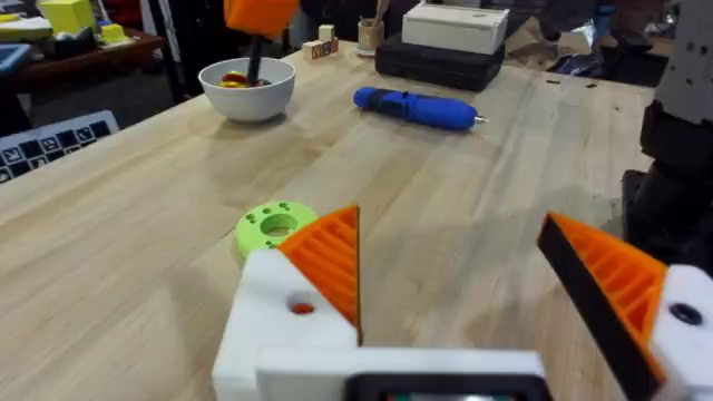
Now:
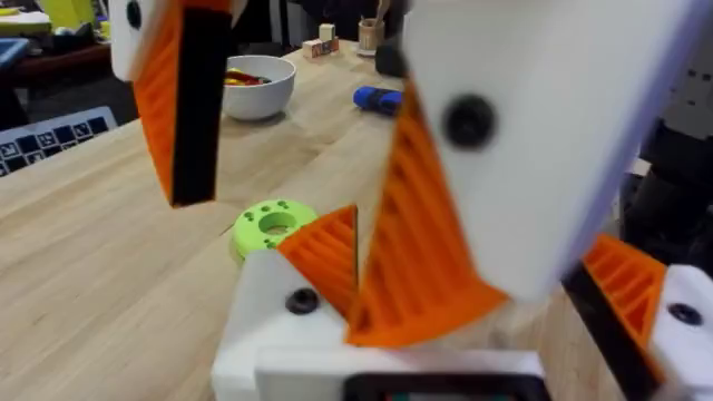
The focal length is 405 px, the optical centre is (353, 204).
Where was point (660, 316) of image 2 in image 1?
[661, 317]
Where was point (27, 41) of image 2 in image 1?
[28, 47]
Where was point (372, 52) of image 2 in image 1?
[372, 52]
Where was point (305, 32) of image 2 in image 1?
[305, 34]
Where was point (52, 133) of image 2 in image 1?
[55, 137]
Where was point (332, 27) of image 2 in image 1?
[332, 28]
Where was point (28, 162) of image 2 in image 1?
[32, 166]
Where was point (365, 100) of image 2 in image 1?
[366, 100]
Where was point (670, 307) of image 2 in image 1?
[670, 308]
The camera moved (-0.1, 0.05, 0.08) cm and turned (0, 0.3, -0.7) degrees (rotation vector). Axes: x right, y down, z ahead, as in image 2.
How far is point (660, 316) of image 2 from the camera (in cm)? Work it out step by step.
In image 1: (661, 317)
Lens distortion: small
Corrected for the turn = (661, 317) rotated by (0, -0.3, 0.7) degrees = (656, 320)
Parallax in x = 656 - 660 = -4 px, too small to triangulate
Estimated depth ≈ 16.8 cm
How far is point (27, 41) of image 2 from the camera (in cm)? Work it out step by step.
In image 1: (28, 47)
Lens distortion: small
Corrected for the turn = (28, 47) rotated by (0, -0.3, 0.7) degrees = (26, 42)
Parallax in x = 26 - 27 = -1 px, too small to triangulate
Estimated depth ≈ 122.3 cm
